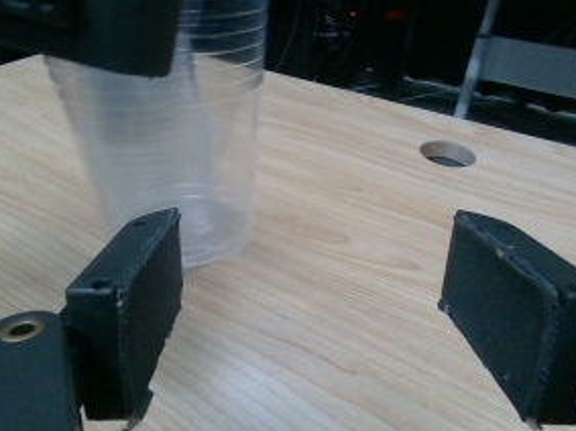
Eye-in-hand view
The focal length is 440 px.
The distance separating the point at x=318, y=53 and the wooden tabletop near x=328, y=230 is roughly 1.609 metres.
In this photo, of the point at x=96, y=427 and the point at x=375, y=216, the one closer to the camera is the point at x=96, y=427.
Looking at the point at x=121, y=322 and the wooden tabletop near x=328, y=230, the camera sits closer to the point at x=121, y=322.
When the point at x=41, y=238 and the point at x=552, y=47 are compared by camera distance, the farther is the point at x=552, y=47.
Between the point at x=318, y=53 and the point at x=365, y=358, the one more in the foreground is the point at x=365, y=358.
